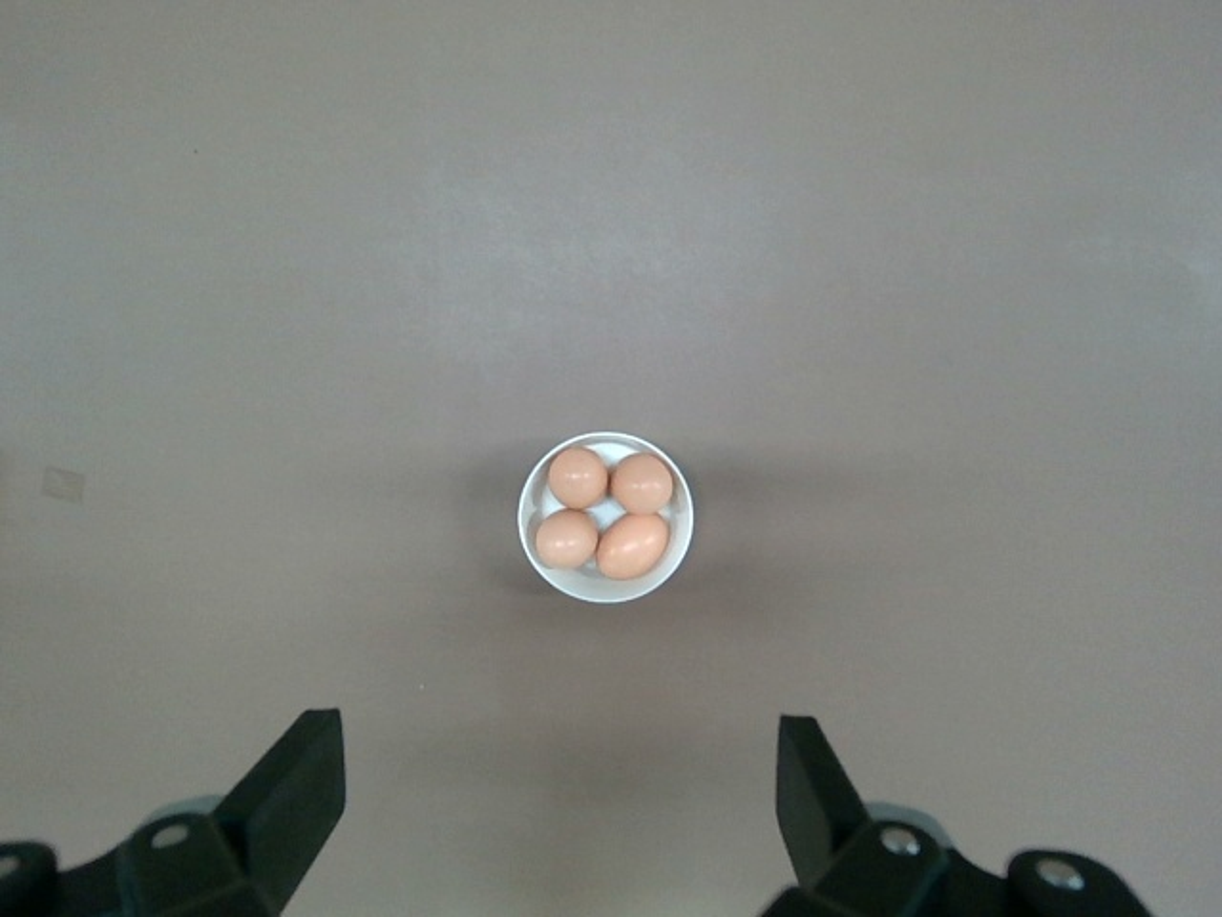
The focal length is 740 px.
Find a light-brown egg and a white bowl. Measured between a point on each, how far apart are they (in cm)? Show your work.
Light-brown egg: pixel (579, 472), depth: about 49.7 cm
White bowl: pixel (583, 583), depth: about 52.1 cm
Offset across the image: about 7.8 cm
Depth offset = 52.1 - 49.7 = 2.4 cm
Distance = sqrt(offset across the image^2 + depth offset^2) = sqrt(7.8^2 + 2.4^2) = 8.2 cm
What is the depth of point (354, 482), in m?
0.55
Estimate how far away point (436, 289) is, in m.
0.53
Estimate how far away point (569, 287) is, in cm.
52.7
